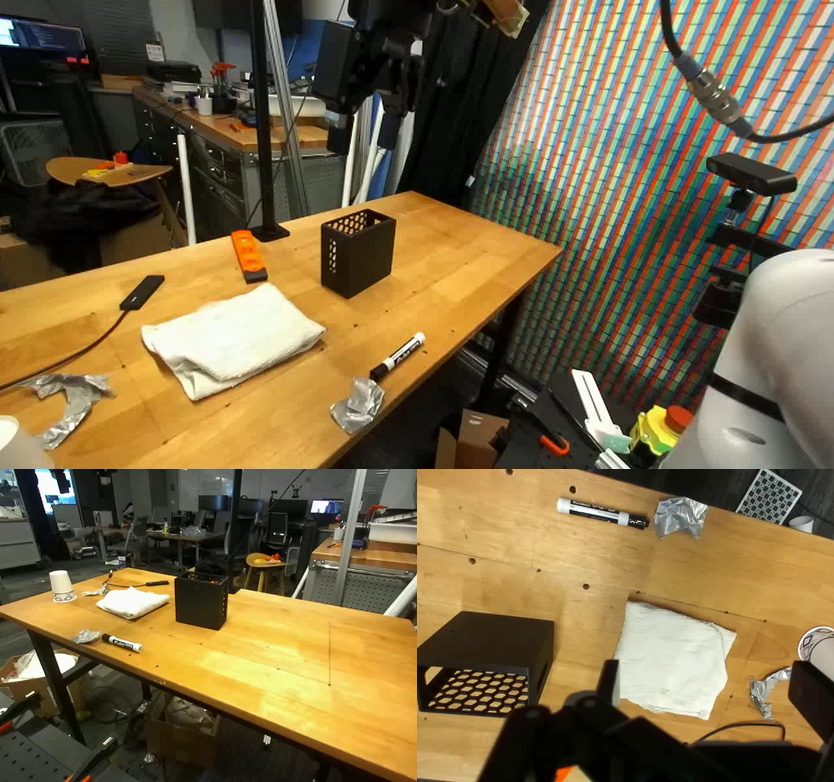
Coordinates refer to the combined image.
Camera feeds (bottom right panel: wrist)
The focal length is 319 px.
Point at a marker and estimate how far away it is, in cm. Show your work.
Position in the image: (601, 513)
Edge pixels: (556, 504), (649, 523)
Size in the image = √((649 - 556)² + (523 - 504)²) = 95 px
Physical size ≈ 12.1 cm
Distance from the camera = focal length × physical size / size in the image = 319 × 12.1 / 95 = 40.6 cm
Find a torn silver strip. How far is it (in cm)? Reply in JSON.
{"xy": [761, 689], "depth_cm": 56.3}
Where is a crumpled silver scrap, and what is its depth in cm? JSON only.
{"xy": [680, 516], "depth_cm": 43.1}
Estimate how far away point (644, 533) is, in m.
0.443
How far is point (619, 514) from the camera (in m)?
0.416
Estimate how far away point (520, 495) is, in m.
0.413
